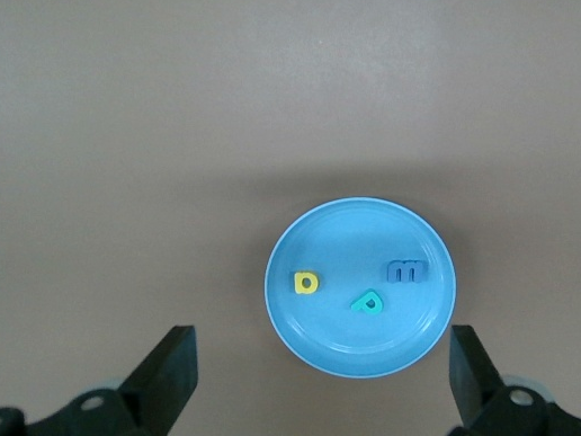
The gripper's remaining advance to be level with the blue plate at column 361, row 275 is 299 mm.
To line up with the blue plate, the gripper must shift right.
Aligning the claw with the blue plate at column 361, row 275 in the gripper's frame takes 21 mm to the right and 77 mm down.
